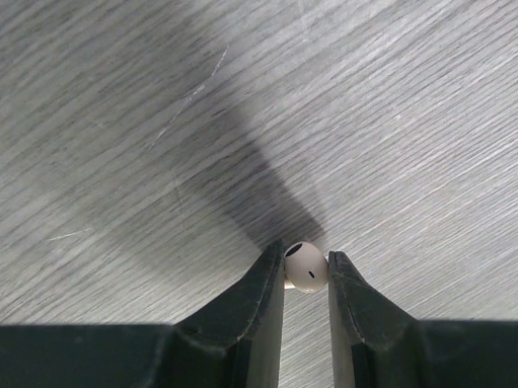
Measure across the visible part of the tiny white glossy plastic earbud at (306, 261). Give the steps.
Physical size: about 1.8 cm
Opposite edges: (306, 242), (306, 291)
Size in pixels = 291 - 242 = 49 px
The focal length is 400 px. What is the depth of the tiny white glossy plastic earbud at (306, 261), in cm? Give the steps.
Depth = focal length * physical size / size in pixels = 400 * 1.8 / 49 = 14.7 cm
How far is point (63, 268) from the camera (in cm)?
12.5
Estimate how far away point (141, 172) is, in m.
0.114
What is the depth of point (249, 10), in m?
0.097
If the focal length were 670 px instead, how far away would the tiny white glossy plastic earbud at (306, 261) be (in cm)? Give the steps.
Depth = focal length * physical size / size in pixels = 670 * 1.8 / 49 = 24.6 cm
